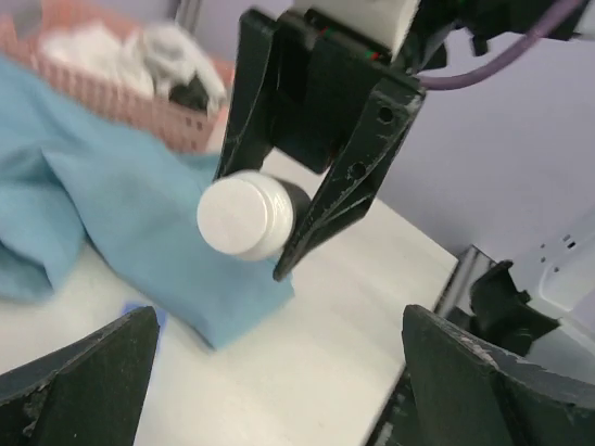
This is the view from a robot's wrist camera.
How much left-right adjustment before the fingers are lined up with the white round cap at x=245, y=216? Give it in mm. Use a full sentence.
Measured sideways from the fingers, the position of the white round cap at x=245, y=216 is 16mm left.
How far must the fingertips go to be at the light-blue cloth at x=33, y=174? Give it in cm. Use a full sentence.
Distance from the claw tips to the light-blue cloth at x=33, y=174 is estimated at 37.3cm.
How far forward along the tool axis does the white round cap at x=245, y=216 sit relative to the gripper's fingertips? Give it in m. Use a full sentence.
The gripper's remaining advance to be level with the white round cap at x=245, y=216 is 0.069m.
